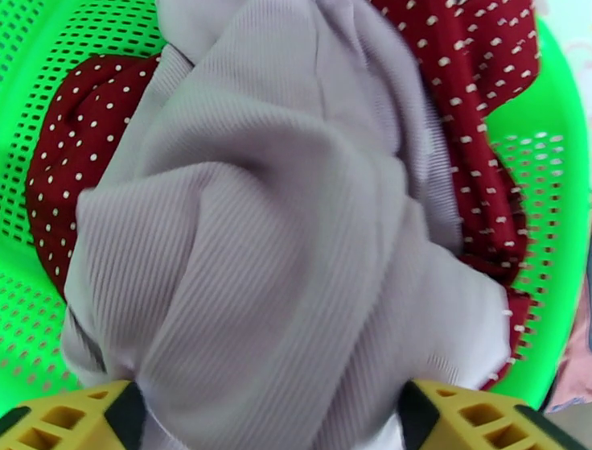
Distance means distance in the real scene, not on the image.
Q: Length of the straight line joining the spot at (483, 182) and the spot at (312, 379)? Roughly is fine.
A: roughly 11 centimeters
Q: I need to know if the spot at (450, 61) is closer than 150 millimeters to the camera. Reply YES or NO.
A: YES
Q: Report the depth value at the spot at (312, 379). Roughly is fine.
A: roughly 7 centimeters
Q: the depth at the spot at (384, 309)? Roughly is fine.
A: roughly 8 centimeters
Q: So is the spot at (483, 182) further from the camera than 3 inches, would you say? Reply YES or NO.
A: YES
